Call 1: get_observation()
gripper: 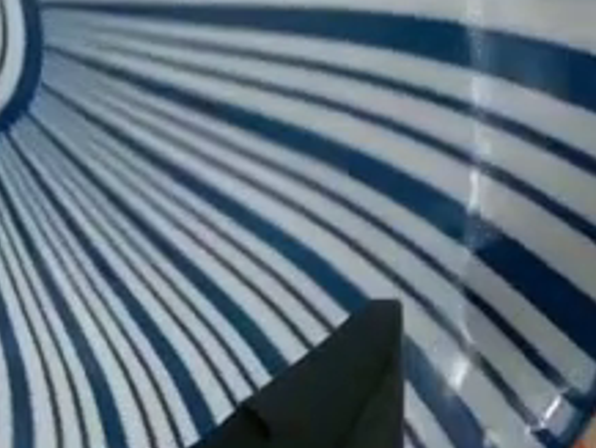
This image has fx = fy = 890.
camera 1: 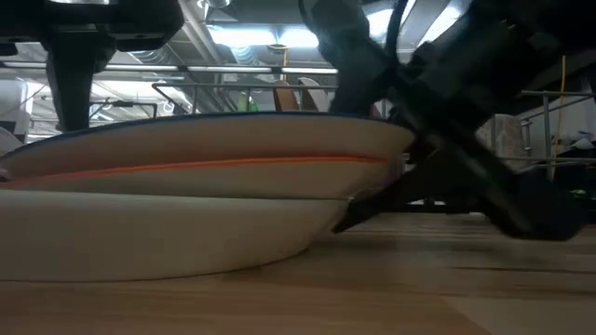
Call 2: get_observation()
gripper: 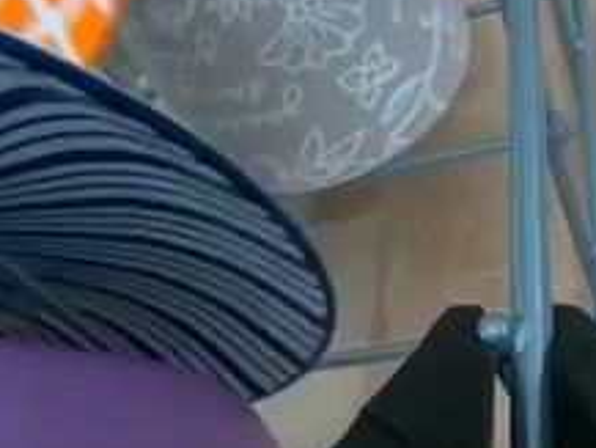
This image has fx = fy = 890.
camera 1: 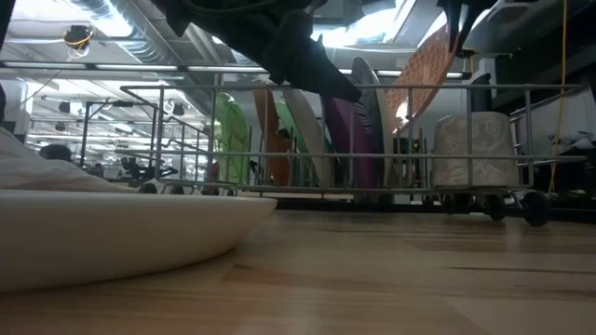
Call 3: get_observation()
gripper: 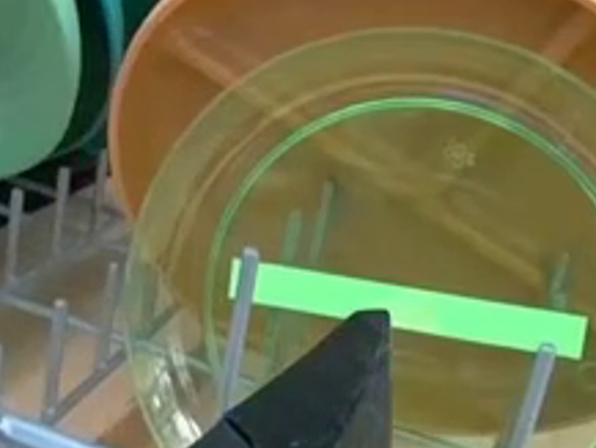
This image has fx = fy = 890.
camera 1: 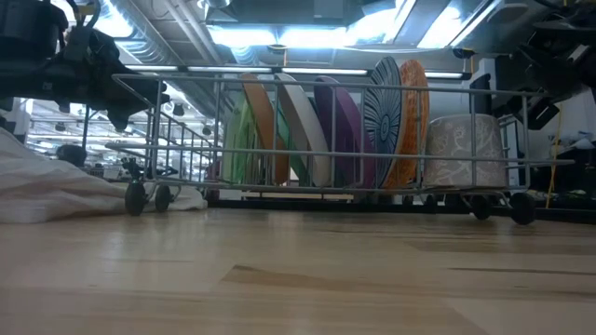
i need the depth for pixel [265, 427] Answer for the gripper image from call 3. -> Looks like 2.9 in.
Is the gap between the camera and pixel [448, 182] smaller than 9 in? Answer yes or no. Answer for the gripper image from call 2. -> no
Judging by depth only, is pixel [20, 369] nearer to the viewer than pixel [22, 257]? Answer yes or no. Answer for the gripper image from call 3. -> yes
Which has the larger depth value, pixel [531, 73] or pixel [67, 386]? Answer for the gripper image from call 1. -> That would be pixel [67, 386].
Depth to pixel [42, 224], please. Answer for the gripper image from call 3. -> Depth: 18.4 in.
